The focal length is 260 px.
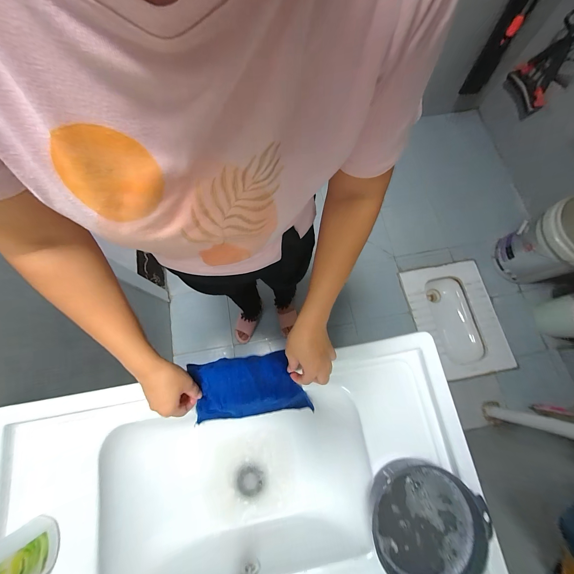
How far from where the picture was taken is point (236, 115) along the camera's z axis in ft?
0.54

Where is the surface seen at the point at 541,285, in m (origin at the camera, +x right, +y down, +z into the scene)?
(1.249, -0.008, 1.258)

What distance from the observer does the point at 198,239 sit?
0.732ft

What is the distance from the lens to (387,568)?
0.36 metres

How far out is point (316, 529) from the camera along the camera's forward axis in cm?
48.1

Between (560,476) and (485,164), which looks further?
(485,164)

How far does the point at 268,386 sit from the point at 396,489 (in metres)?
0.26

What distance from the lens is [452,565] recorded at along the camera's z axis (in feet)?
1.25

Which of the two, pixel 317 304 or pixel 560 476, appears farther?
pixel 560 476

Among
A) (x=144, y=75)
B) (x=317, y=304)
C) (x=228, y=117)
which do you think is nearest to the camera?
(x=144, y=75)

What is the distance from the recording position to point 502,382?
1.27 m

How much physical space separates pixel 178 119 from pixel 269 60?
0.07 metres

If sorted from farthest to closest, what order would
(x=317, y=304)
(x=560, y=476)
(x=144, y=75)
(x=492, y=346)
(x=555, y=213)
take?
(x=492, y=346)
(x=555, y=213)
(x=560, y=476)
(x=317, y=304)
(x=144, y=75)

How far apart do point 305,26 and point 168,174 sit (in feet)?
0.40

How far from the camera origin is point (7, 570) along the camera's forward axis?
336 mm

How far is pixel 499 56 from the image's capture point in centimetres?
123.5

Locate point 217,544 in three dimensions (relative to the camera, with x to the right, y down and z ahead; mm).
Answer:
(-131, 483, 480)

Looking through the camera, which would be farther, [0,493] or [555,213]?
[555,213]

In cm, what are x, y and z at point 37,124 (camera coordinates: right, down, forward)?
(-14.4, -9.4, 14.8)

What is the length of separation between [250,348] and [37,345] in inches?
31.57

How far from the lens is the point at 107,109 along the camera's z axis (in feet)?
0.50

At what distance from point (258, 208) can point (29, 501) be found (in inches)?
25.34

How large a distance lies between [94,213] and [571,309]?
1733 mm
